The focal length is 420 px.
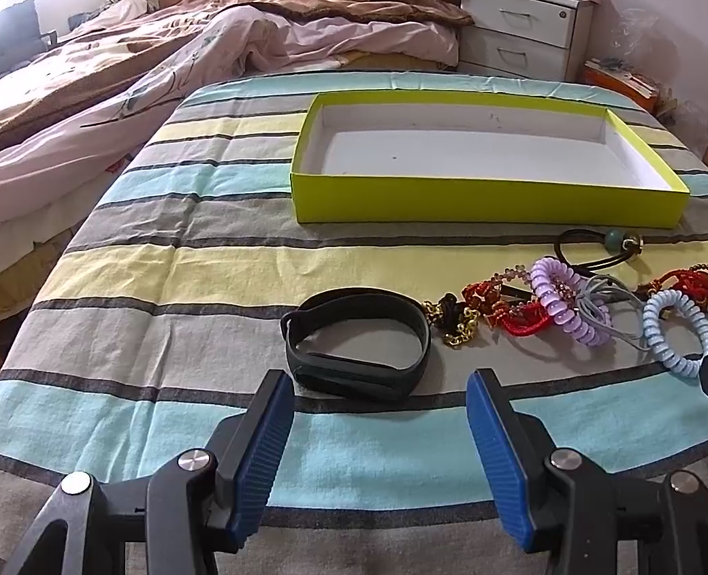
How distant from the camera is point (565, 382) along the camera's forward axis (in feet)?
0.561

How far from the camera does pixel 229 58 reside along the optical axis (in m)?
0.698

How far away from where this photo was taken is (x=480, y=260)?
0.229 m

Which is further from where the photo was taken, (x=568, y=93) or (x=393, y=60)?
(x=393, y=60)

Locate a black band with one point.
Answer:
(356,354)

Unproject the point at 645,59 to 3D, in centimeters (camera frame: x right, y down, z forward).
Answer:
(111.9, -88.1, 114.7)

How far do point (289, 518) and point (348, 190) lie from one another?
17.3 cm

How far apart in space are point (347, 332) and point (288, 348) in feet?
0.111

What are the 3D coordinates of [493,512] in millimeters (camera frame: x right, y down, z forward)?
(50, 84, 133)

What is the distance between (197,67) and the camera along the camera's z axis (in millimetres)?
636

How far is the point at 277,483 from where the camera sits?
5.70 inches

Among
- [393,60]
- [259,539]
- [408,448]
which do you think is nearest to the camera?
[259,539]

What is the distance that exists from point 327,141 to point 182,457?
299mm

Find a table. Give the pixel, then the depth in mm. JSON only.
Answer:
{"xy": [171, 271], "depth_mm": 227}

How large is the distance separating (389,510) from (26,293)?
0.693 m

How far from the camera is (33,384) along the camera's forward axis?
0.167m

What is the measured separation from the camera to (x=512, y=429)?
87 millimetres

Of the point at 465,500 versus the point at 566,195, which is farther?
the point at 566,195

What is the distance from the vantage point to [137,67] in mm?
765
